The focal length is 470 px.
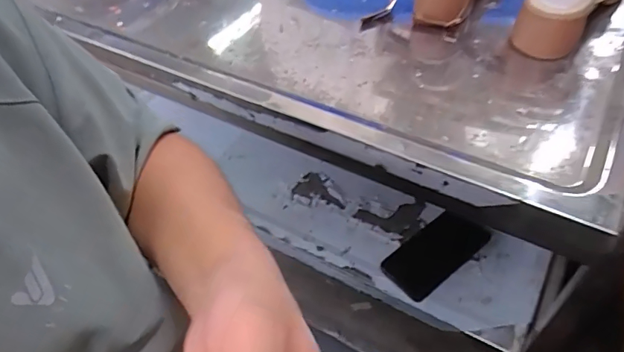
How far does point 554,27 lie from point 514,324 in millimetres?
360

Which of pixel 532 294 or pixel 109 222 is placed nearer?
pixel 109 222

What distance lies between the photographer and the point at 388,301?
2.091ft

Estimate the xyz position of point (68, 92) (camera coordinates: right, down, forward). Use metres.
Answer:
(-0.138, -0.048, 0.265)

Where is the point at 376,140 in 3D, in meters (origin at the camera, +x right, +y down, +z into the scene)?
(0.061, -0.033, 0.442)

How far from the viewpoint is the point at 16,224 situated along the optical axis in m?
0.222

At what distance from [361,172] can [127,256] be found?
0.247 metres

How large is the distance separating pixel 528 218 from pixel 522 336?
26.3 cm

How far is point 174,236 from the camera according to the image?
0.293 meters

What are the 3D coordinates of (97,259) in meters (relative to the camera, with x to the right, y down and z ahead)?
(-0.123, 0.048, 0.268)

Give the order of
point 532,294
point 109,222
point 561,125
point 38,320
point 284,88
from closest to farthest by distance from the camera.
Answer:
point 38,320 → point 109,222 → point 561,125 → point 284,88 → point 532,294

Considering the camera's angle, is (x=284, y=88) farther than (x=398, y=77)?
No

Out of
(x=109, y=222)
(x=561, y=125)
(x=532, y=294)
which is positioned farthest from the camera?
(x=532, y=294)

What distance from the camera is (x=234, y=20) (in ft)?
2.001

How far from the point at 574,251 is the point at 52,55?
41.4 cm

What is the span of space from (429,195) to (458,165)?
0.139 feet

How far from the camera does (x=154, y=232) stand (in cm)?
30.1

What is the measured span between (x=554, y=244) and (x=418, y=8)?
1.032 feet

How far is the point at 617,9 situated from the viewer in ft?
1.817

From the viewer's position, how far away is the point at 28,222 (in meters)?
0.229

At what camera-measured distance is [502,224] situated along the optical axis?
41.8 cm

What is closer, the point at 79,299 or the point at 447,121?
the point at 79,299

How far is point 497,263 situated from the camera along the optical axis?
0.663 m
